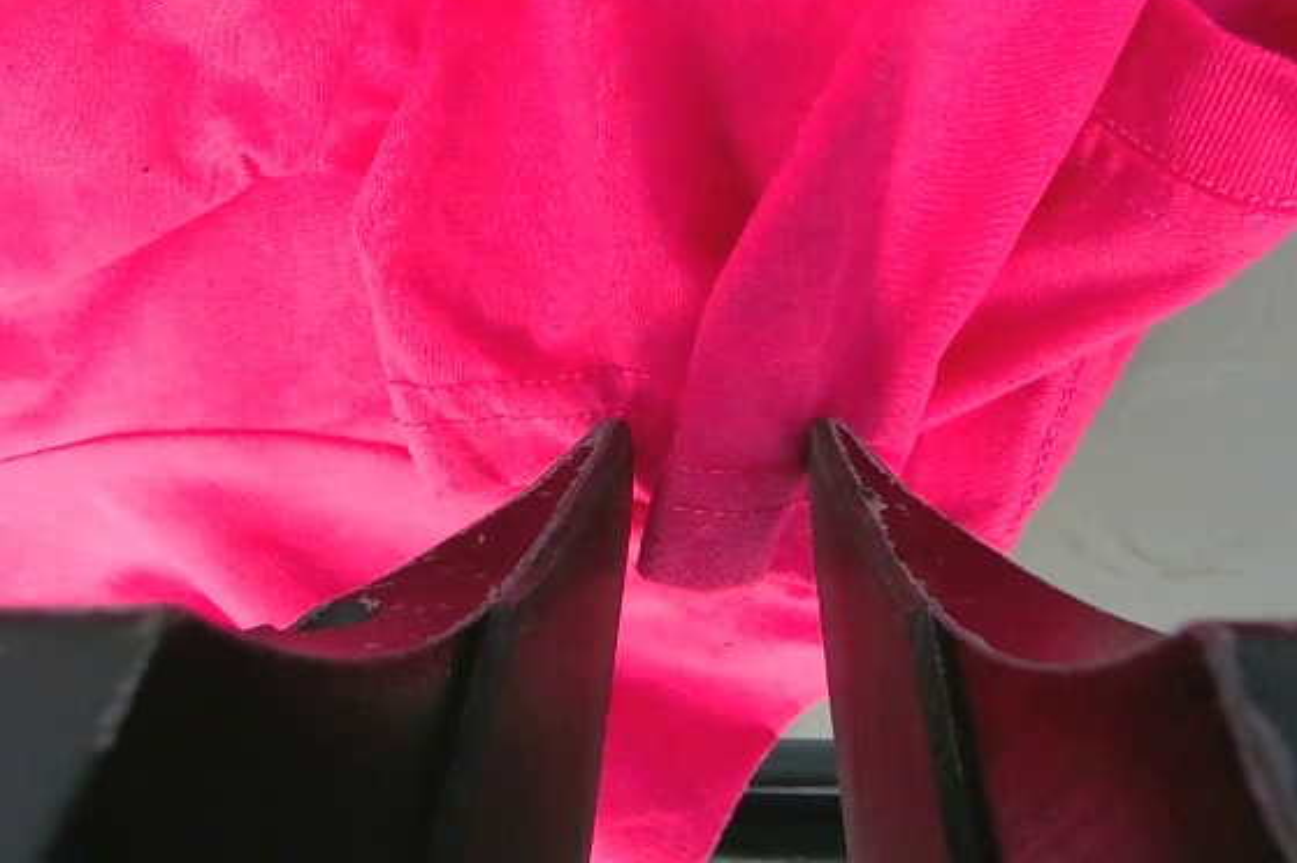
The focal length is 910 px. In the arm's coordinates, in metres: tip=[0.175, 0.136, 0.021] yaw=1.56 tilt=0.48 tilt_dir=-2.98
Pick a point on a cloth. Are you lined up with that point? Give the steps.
Cloth: pixel (472, 107)
Where the gripper would land: (719, 437)
Error right in the picture ≈ -0.038 m
Error up in the picture ≈ 0.052 m
Picture right, in the arm's axes = (cos(yaw), sin(yaw)) = (cos(1.56), sin(1.56)) = (0.011, 1.000)
Picture up, in the arm's axes = (-sin(yaw), cos(yaw)) = (-1.000, 0.011)
Move = error right * picture right + error up * picture up = -0.038 * (0.011, 1.000) + 0.052 * (-1.000, 0.011) = (-0.052, -0.037) m
New position = tip + move = (0.175, 0.136) + (-0.052, -0.037) = (0.123, 0.099) m
Distance to move = sqrt((-0.052)^2 + (-0.037)^2) = 0.064 m
Lined up (within 0.02 m)? 0.064 >= 0.02, so no
